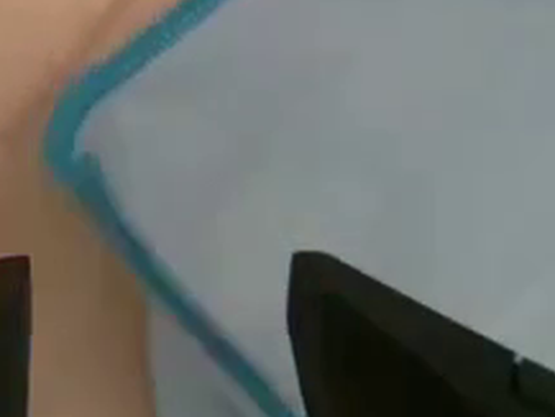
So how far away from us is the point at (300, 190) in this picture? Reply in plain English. The point at (300, 190) sits 7.2 inches from the camera.
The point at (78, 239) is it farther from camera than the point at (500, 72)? no
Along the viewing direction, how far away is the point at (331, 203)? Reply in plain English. The z-distance from the camera to the point at (331, 203) is 7.3 inches.
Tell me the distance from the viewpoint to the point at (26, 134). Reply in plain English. The depth of the point at (26, 134) is 6.3 inches.
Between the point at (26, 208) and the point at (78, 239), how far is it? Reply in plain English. The actual distance between the point at (78, 239) and the point at (26, 208) is close to 0.5 inches.
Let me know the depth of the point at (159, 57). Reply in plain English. The estimated depth of the point at (159, 57) from the camera is 6.8 inches.
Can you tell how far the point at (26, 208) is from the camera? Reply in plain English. Relative to the camera, the point at (26, 208) sits at a depth of 6.3 inches.
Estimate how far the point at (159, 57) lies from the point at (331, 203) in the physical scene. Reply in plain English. The distance of the point at (331, 203) from the point at (159, 57) is about 1.9 inches.
